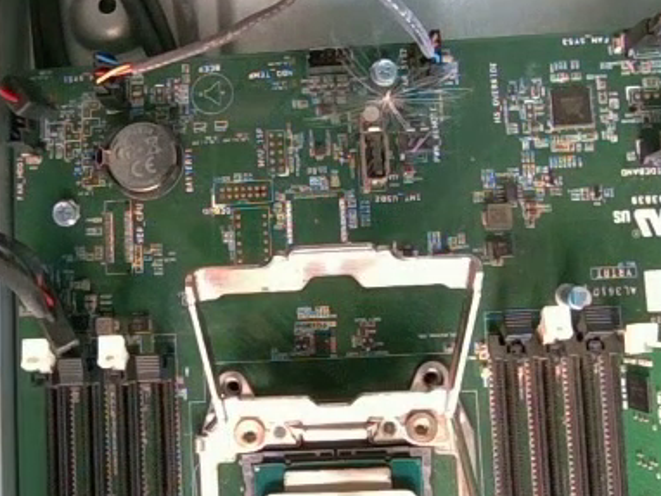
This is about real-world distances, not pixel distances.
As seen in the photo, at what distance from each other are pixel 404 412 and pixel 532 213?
6.6 cm

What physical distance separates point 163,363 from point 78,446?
0.04m

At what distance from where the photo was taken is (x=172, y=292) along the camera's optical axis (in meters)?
0.19

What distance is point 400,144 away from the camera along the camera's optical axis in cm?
19.8

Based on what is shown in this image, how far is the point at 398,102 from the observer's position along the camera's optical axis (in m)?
0.20

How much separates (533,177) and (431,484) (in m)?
0.09

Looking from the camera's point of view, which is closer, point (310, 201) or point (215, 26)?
point (310, 201)

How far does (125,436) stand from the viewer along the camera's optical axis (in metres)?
0.19

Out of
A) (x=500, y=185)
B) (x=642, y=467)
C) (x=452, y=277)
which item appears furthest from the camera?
(x=500, y=185)

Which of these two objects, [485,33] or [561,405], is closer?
[561,405]

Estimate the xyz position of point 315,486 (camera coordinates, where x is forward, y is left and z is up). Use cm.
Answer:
(18.3, 0.4, -6.4)

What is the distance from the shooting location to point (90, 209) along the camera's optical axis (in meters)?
0.20

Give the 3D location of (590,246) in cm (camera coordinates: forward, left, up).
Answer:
(19.8, -7.2, 0.0)

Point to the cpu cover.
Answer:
[334, 265]

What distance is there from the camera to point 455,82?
0.662 ft

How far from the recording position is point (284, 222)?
196 mm

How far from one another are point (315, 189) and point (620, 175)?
85 mm

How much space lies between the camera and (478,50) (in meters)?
0.20
